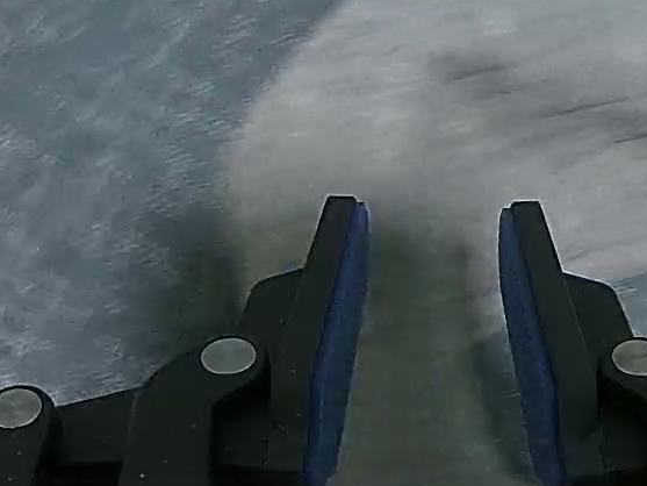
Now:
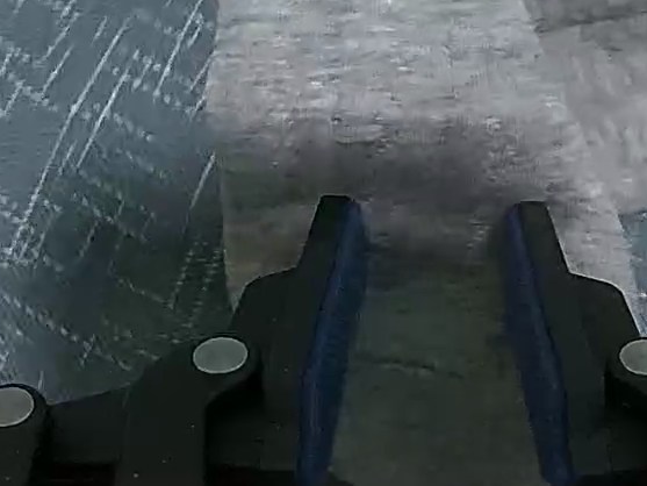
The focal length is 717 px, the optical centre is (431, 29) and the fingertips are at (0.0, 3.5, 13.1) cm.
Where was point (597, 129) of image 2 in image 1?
[621, 212]
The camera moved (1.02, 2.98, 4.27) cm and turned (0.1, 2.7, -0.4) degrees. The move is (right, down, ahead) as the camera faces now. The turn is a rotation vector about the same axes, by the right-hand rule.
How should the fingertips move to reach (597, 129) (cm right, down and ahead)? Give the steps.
Same point in image 1: (621, 212)
Lens distortion: too large to triangulate
Depth ~ 13.7 cm
Right of the camera ~ 3.3 cm
Down from the camera ~ 2.0 cm
Offset = (right, down, depth) - fingertips = (3.3, 2.0, 13.7) - (0.0, 3.5, 13.1) = (3.3, -1.5, 0.6) cm
Between the fingers? maybe
